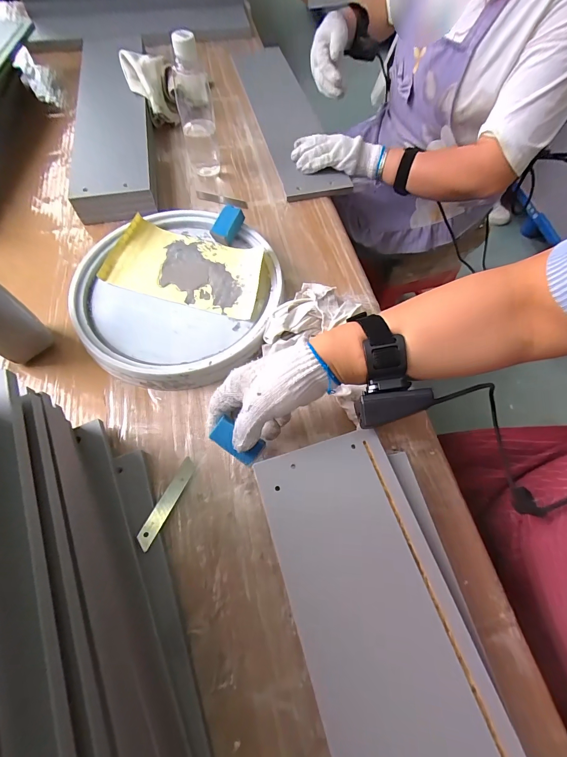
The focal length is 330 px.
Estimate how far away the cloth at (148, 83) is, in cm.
65.8
